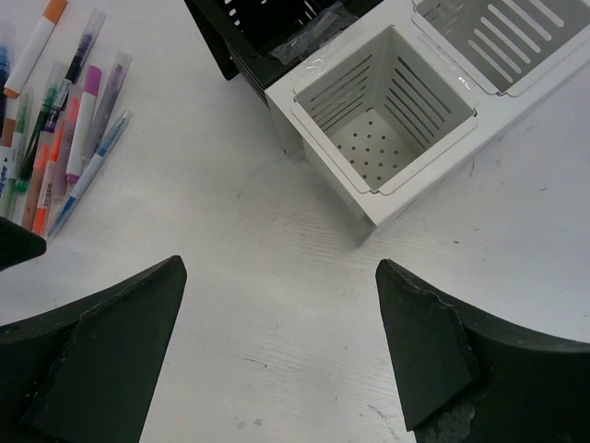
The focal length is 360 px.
sideways move needed to align with the brown cap at 9,124? Give it in meters. Left: 0.293 m
State the distance between the gripper fingertips and the blue pen at 117,128. Give it in meters. Approx. 0.301 m
How much left-right adjustment before the fingers are lined up with the white container at 385,111? Give it in meters. Right: 0.081 m
Estimate how much forward motion is left before the fingertips draw level with the white container at 385,111. Give it in meters. Approx. 0.184 m
Quick sanity check: is the black container at 242,41 closer than 0.07 m to the end effector tips? No
